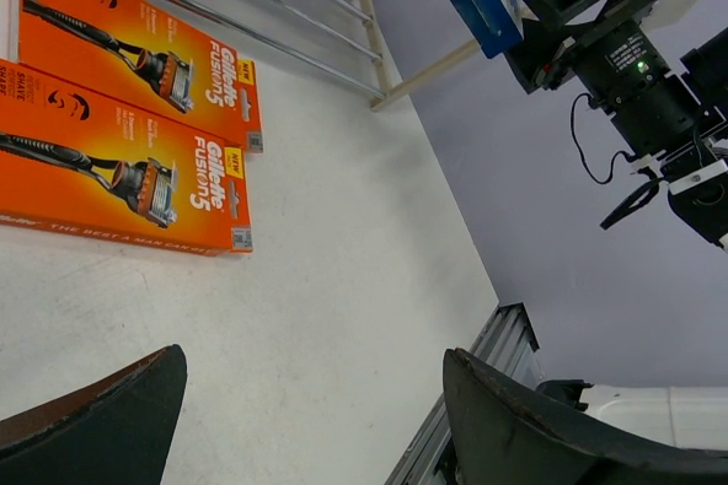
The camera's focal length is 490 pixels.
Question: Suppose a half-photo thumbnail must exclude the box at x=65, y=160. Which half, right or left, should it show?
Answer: Right.

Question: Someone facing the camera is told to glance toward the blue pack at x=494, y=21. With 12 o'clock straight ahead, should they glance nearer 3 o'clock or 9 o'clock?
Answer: 9 o'clock.

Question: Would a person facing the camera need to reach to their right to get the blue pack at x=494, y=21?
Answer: No.

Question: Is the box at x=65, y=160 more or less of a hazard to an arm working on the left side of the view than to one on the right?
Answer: More.

